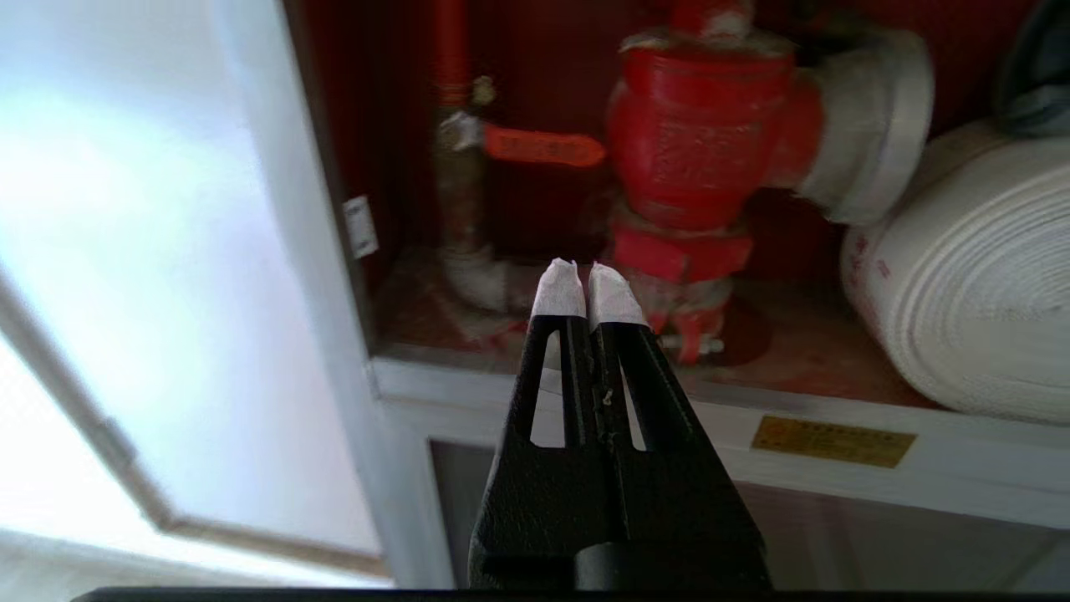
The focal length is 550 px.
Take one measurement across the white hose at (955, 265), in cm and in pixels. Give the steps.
Real span ≈ 17.3 cm
Opposite edges: (955, 131), (955, 408)
Apparent span = 408 − 131 = 277 px
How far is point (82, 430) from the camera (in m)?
0.902
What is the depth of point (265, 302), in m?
0.670
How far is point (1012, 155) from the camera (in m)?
0.295
